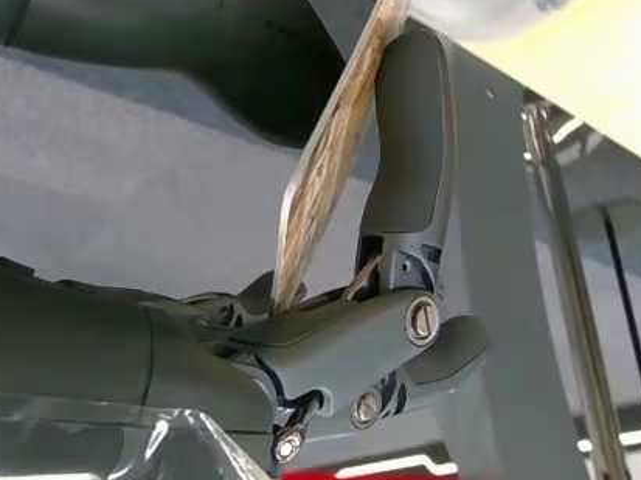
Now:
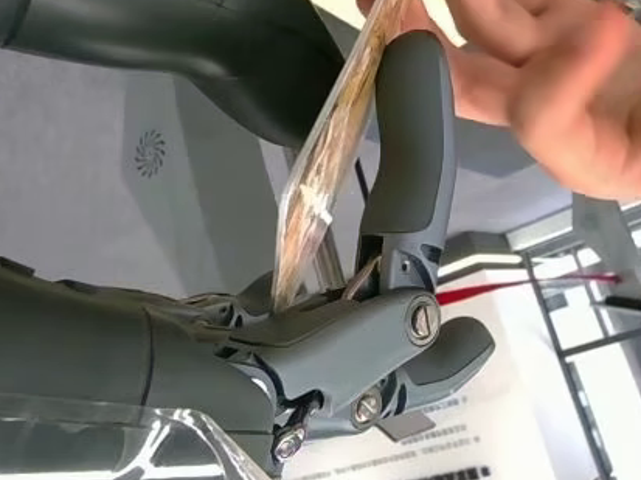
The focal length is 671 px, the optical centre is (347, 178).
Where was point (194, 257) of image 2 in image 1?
[467, 423]
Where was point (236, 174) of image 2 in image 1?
[519, 331]
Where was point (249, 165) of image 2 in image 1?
[533, 321]
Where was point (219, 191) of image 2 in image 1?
[501, 350]
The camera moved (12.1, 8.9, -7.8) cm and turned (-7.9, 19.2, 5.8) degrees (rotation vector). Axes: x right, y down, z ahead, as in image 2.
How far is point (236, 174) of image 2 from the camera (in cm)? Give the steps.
Same point in image 1: (519, 331)
Lens distortion: small
Corrected for the turn = (519, 331) rotated by (7.9, -19.2, -5.8) degrees = (299, 226)
Disparity in x = 299 - 236 = 63 px
Pixels from centre = 299 - 347 = -48 px
Depth = (focal length * move right - pixels from centre * move ahead) / disparity = (671 * 12.1 - (-48) * (-7.8)) / 63 = (8119.1 - 374.4) / 63 = 7744.7 / 63 = 122.9 cm
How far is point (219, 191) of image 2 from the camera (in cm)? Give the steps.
Same point in image 1: (501, 350)
Lens distortion: small
Corrected for the turn = (501, 350) rotated by (7.9, -19.2, -5.8) degrees = (284, 246)
Disparity in x = 284 - 219 = 65 px
Pixels from centre = 284 - 347 = -63 px
Depth = (focal length * move right - pixels from centre * move ahead) / disparity = (671 * 12.1 - (-63) * (-7.8)) / 65 = (8119.1 - 491.4) / 65 = 7627.7 / 65 = 117.3 cm
